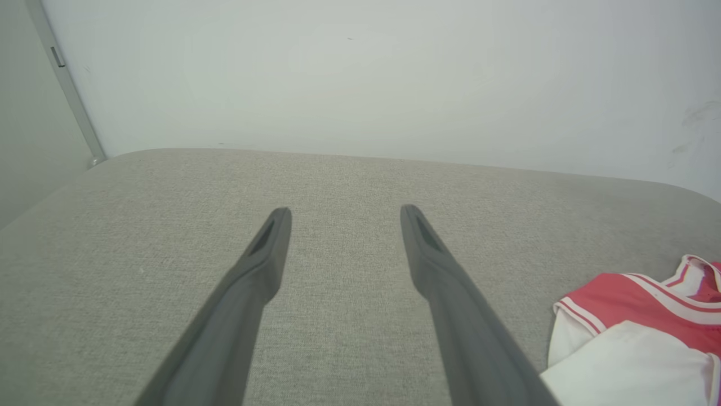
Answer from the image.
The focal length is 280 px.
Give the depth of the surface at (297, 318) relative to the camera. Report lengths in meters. About 0.205 meters
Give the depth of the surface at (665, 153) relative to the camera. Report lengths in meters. About 0.648 meters
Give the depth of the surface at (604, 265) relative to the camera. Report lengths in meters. About 0.275 meters
